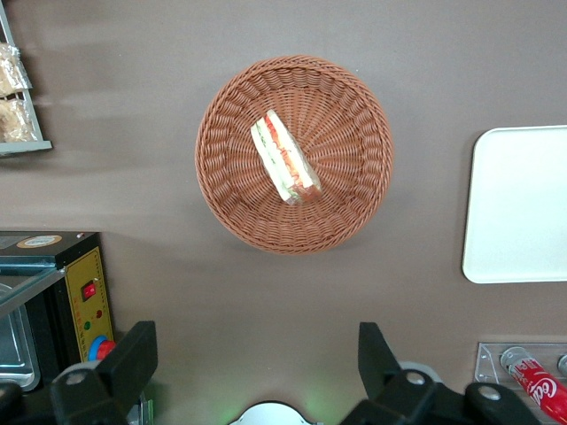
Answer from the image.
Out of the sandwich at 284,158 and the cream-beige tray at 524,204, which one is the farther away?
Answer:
The cream-beige tray
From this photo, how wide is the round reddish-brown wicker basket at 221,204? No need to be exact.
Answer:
0.29 metres
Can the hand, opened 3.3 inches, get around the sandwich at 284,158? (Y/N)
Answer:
Y
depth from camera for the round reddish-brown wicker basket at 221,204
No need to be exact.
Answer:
0.54 metres
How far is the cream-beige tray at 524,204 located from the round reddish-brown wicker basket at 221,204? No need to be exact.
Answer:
0.50 metres
